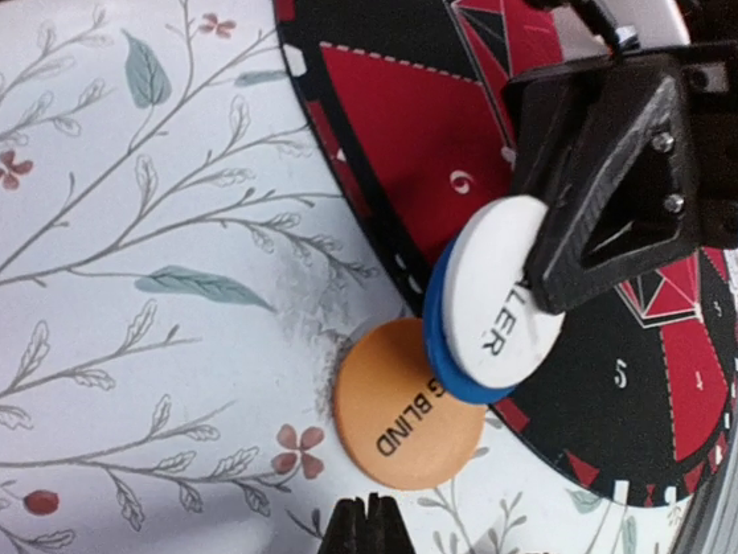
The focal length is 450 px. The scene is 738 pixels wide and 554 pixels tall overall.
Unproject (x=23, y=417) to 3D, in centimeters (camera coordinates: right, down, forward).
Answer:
(-7.4, 3.0, 7.4)

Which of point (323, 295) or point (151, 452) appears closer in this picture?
point (151, 452)

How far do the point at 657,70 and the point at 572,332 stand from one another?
10.7cm

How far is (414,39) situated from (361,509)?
0.191 meters

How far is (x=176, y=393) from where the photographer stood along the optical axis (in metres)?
0.094

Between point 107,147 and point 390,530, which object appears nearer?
point 390,530

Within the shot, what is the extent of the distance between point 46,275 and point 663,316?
289mm

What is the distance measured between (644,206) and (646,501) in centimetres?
14.0

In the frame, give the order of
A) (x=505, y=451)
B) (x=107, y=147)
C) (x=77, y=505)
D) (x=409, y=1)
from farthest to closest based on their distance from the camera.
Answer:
(x=409, y=1), (x=505, y=451), (x=107, y=147), (x=77, y=505)

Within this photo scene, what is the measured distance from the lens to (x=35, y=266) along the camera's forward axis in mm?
85

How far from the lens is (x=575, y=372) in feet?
0.542

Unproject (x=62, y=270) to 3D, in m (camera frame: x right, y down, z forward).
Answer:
(-0.071, -0.002, 0.089)

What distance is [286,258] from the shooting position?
12.1 centimetres

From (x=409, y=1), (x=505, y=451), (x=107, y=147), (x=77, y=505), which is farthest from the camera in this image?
(x=409, y=1)

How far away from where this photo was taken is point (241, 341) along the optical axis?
106 mm

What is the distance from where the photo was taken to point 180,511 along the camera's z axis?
85mm

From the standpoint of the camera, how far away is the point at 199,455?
9.1cm

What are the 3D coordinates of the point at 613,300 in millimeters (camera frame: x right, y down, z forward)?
(120, 11, 200)

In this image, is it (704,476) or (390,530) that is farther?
(704,476)

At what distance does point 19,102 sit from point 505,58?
23.6cm

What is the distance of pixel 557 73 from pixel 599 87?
18 mm

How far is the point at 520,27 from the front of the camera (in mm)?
269

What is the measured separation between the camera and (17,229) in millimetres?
85
